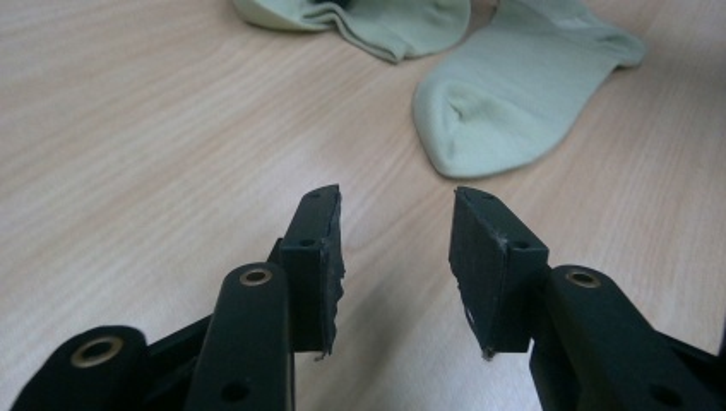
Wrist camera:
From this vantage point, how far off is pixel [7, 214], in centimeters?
About 13.3 centimeters.
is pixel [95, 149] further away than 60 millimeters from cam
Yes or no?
yes
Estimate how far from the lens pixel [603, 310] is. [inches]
2.4 inches from the camera.
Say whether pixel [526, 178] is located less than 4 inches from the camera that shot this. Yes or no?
no
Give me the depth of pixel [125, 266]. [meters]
0.127 meters, roughly.
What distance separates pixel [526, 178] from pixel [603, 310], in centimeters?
Roughly 11.7 centimeters.
